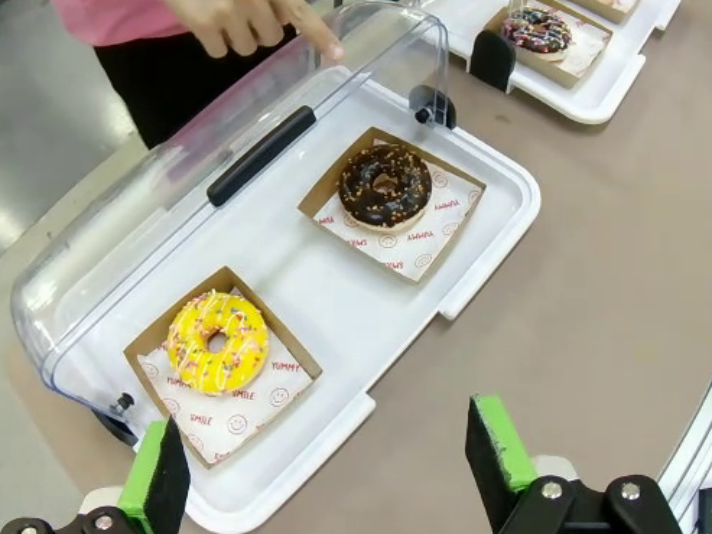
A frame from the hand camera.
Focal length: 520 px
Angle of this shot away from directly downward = 25 degrees
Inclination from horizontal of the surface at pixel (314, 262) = 1 degree
